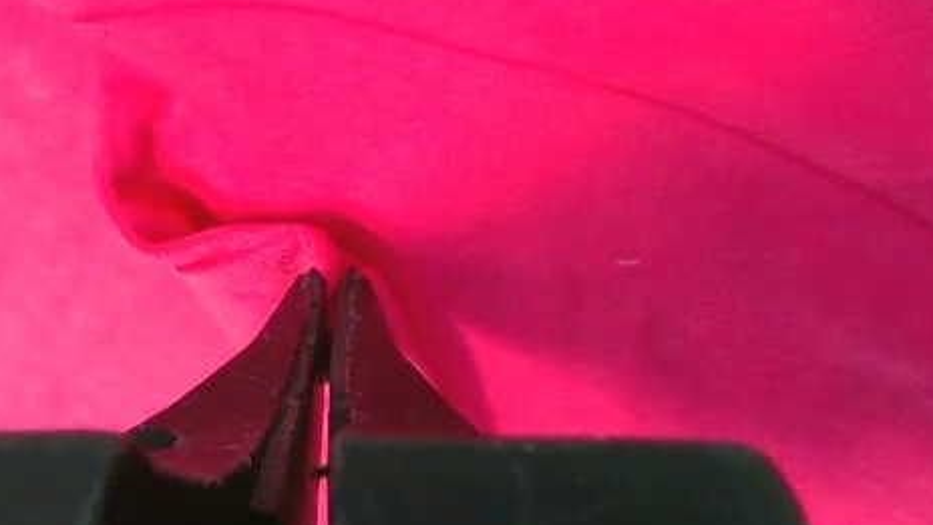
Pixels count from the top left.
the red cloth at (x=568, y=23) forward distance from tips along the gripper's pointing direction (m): 0.016
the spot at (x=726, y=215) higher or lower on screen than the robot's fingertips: higher
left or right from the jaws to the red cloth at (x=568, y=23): right
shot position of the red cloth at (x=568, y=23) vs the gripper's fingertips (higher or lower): higher
